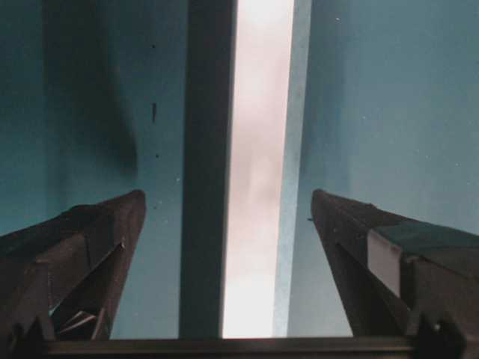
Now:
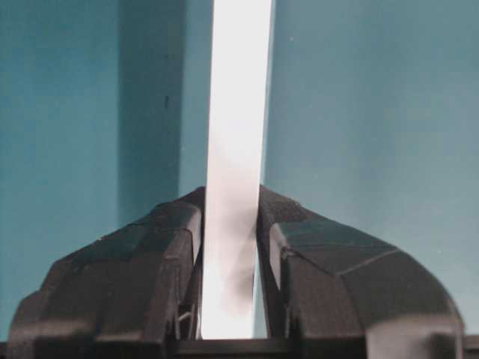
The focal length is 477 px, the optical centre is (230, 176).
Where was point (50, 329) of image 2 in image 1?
out of view
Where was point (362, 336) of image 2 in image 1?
on the gripper
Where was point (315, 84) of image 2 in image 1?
[371, 89]
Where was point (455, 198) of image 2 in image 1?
out of view
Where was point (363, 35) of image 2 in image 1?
[446, 12]
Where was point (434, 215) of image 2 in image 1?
out of view
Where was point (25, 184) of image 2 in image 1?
out of view
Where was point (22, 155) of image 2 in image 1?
out of view
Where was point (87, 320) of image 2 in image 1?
on the gripper
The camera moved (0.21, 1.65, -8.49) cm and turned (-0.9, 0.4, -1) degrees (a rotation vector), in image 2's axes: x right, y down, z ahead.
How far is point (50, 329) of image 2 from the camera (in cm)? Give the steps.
In image 1: out of view, so can't triangulate
Estimated depth ≈ 5.9 cm
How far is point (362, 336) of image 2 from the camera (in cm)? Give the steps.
In image 1: it moves with the camera, so can't triangulate
Estimated depth ≈ 5.8 cm
